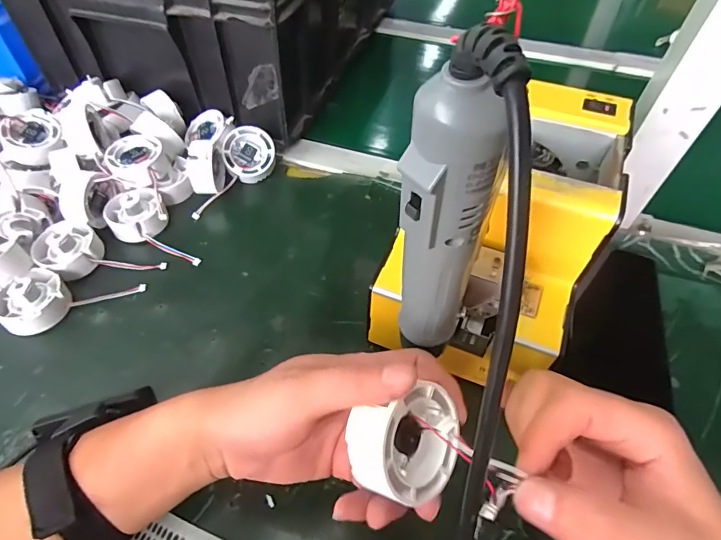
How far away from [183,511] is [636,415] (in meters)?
0.255

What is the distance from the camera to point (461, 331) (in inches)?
12.15

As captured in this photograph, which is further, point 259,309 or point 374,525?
point 259,309

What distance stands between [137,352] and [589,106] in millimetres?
386

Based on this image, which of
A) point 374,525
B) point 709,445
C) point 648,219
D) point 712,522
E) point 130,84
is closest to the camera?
point 712,522

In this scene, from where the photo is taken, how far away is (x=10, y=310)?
36.0 cm

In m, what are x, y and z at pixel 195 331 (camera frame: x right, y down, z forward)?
(-0.138, 0.051, 0.371)

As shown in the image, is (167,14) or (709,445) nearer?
(709,445)

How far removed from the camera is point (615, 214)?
0.861 ft

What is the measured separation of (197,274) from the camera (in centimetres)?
40.8

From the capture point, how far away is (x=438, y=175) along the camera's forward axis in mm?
153

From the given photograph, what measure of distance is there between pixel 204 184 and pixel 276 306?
15.9cm

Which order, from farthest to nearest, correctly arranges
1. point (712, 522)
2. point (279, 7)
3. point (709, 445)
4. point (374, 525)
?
point (279, 7) → point (709, 445) → point (374, 525) → point (712, 522)

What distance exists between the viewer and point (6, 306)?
1.184 ft

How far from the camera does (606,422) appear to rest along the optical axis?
19.6 cm

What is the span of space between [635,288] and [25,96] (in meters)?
0.714

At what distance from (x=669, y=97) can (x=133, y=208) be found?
45.5 centimetres

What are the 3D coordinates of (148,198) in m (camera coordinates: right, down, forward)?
(-0.210, -0.071, 0.435)

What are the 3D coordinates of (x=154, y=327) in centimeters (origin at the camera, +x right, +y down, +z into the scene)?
(-17.4, 4.8, 37.3)

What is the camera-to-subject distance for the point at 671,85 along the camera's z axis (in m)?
0.335

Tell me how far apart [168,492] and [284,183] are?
333mm

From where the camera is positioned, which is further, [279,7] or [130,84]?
[130,84]

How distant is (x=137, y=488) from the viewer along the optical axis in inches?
9.24
